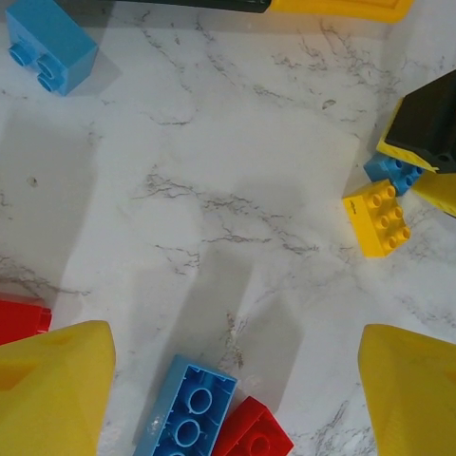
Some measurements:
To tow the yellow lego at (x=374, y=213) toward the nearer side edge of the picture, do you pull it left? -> no
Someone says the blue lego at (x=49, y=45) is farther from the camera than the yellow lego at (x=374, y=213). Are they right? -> no
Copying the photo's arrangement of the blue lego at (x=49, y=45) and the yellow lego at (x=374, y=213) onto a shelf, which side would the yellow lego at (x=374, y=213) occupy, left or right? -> right
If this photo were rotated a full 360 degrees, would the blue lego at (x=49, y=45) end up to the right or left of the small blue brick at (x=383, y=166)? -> left
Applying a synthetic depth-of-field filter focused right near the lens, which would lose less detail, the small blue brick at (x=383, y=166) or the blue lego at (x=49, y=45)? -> the blue lego
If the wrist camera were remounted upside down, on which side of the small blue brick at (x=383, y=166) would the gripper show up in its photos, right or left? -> right
